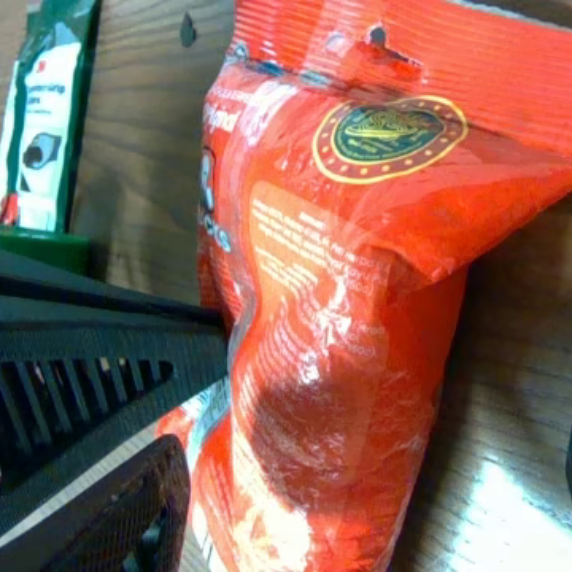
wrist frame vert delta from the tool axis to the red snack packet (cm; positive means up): 6
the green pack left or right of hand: left
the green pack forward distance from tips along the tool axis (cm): 24
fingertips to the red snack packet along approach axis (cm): 3
